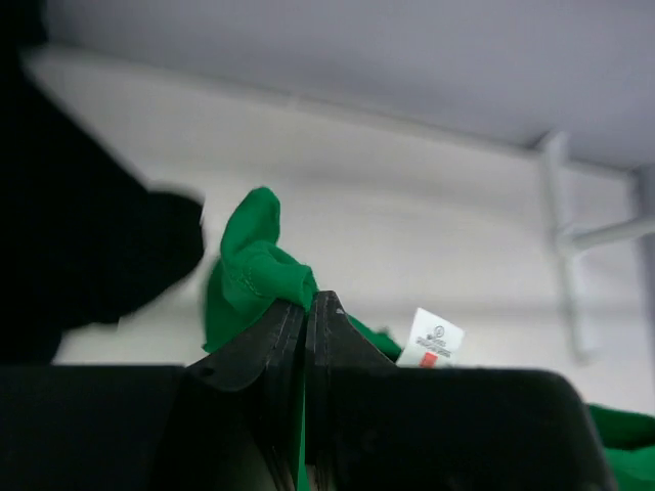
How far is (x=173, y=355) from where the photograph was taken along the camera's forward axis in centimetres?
42.5

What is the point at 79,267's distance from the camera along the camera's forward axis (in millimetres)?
376

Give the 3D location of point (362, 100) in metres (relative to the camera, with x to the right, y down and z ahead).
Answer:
(0.056, -0.215, 0.566)

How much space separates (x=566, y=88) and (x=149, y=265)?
581 mm

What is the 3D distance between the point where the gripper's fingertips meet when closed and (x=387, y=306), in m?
0.382

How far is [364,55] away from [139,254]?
351 mm

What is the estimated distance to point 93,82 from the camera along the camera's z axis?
44.8 cm

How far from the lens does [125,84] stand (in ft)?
1.505

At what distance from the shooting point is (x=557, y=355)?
23.38 inches

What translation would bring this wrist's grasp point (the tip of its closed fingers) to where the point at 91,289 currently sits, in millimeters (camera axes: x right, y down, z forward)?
(-214, 19, 226)

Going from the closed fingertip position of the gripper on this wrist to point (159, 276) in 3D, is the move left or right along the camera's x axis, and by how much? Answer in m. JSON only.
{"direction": "left", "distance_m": 0.162}

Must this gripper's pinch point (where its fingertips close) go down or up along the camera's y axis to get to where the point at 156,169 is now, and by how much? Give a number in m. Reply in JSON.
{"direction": "up", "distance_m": 0.111}

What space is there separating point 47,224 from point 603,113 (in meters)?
0.749

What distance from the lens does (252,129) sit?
500 millimetres

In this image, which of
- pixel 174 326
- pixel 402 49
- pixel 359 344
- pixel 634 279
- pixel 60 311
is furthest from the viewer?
pixel 634 279

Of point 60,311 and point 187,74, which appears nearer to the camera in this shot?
point 60,311

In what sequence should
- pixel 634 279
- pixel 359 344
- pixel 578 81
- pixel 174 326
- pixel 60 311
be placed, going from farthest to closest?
pixel 634 279
pixel 578 81
pixel 174 326
pixel 60 311
pixel 359 344

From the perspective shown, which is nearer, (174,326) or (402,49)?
(174,326)

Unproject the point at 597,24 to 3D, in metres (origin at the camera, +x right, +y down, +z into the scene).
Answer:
(0.300, -0.250, 0.434)

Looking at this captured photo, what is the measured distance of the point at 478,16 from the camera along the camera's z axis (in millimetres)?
426

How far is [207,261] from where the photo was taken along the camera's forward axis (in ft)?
1.485

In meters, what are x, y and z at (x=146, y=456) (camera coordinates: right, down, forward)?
(-0.016, 0.019, 0.036)

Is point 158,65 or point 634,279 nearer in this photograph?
point 158,65

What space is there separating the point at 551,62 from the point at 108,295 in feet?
1.890

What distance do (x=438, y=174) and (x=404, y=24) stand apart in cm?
21.6

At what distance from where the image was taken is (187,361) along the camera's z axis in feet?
1.404

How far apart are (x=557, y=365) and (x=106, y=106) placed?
696 mm
